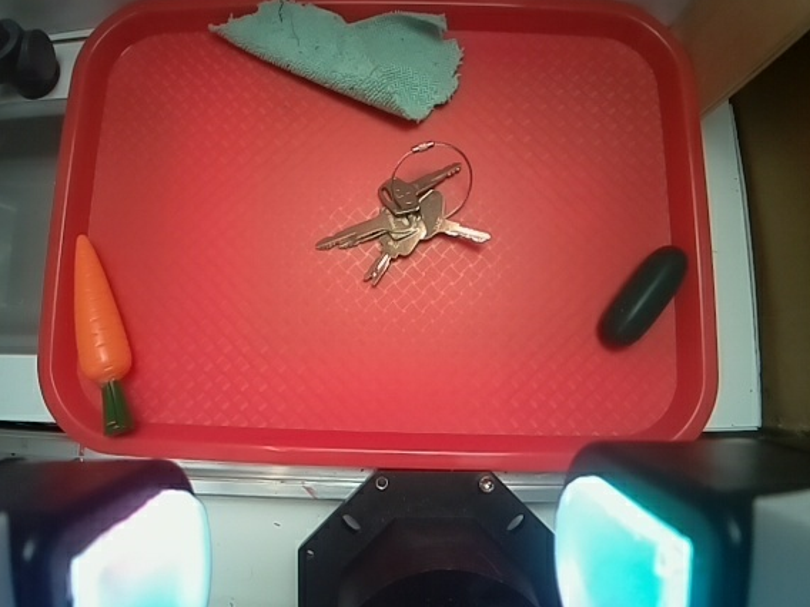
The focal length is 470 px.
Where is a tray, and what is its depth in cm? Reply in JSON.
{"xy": [216, 384], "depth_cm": 29.6}
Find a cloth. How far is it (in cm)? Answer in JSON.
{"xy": [352, 47], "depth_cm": 30.2}
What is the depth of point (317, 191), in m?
0.307
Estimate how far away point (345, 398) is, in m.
0.293
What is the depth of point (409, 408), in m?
0.291
